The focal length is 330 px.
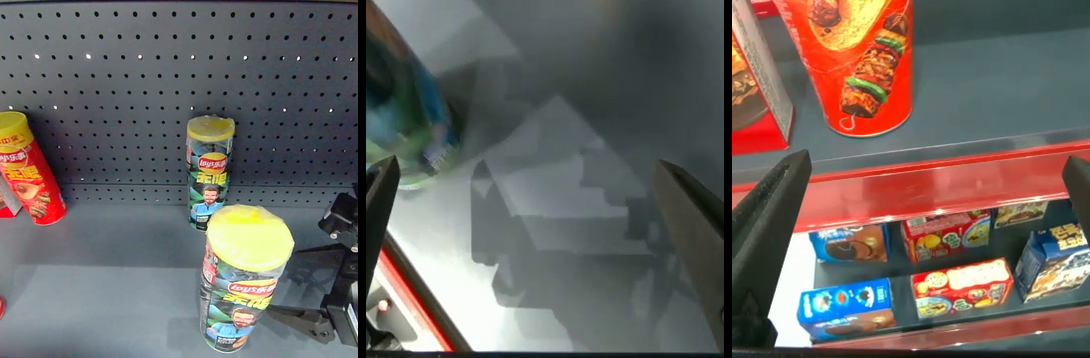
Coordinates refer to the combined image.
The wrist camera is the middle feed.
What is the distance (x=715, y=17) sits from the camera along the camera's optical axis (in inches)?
9.36

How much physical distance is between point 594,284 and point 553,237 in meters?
0.04

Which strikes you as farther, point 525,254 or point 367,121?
point 525,254

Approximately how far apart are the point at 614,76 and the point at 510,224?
0.12 meters

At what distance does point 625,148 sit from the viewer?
221 mm

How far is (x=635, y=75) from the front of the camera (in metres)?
0.23

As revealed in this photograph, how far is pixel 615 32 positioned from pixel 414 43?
0.14 metres

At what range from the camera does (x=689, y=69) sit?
0.23 m

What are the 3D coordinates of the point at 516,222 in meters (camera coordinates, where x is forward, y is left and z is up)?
(0.209, 0.020, -0.028)

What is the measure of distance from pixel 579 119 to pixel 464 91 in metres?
0.08

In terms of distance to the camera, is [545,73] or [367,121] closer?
[367,121]

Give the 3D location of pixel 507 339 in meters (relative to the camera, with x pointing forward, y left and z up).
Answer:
(0.195, 0.023, -0.097)

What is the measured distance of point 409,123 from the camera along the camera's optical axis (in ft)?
0.43

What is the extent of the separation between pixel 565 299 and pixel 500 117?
0.12 meters

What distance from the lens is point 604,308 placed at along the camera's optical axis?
0.20 metres

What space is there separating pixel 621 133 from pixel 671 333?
12.5 cm

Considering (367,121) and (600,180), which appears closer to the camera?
(367,121)

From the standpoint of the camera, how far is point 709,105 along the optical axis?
0.748 feet

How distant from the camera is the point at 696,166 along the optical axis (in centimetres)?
22.1

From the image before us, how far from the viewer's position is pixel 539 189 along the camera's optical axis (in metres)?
0.21

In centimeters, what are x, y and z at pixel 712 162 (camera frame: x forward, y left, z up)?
(22.2, -10.4, 1.0)
